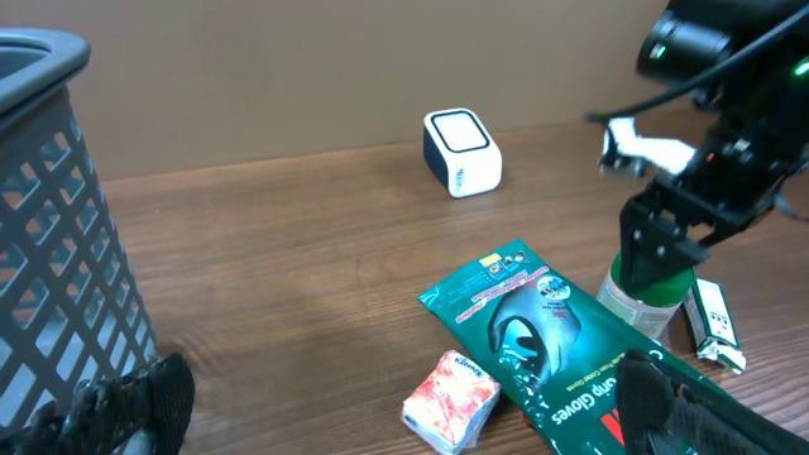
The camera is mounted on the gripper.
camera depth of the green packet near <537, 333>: 0.386 m
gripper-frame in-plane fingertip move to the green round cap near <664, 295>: 0.230 m to the right, 0.140 m down
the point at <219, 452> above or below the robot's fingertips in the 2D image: Below
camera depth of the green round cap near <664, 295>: 0.361 m
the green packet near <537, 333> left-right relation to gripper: Right
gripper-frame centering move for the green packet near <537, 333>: 0.125 m to the right, 0.187 m down
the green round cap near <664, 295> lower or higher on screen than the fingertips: Higher
